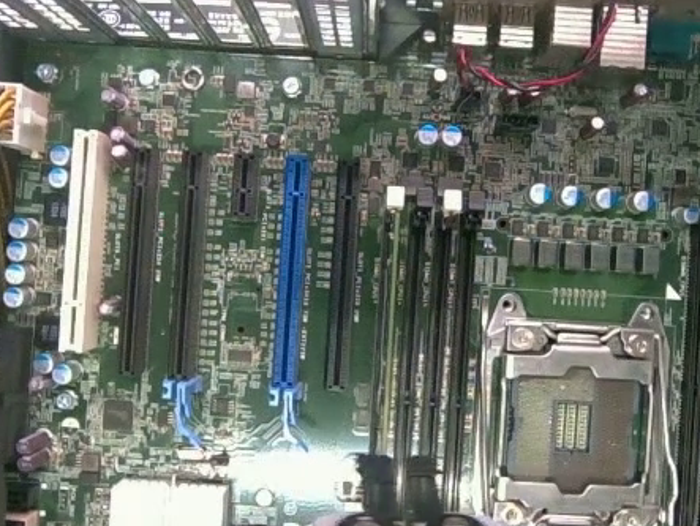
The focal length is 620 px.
- Depth estimate for the socket at (574, 411), please. Answer in a sentence.
- I'd estimate 247mm.
- what depth is the point at (473, 81) at
Answer in a sentence.
- It's 248mm away.
- Is the point at (345, 480) out past 500mm from the camera? True or false?
- false
- distance from the point at (345, 480) to the socket at (574, 411)? Tell me briefly.
- Looks like 96mm.
- Please report the distance between the lens and the point at (323, 251). Tell me briefly.
- 251mm.
- camera to the point at (422, 70) distance pls
Tell me briefly.
- Around 249mm.
- Report the depth value at the point at (342, 433). Tell me briefly.
- 251mm.
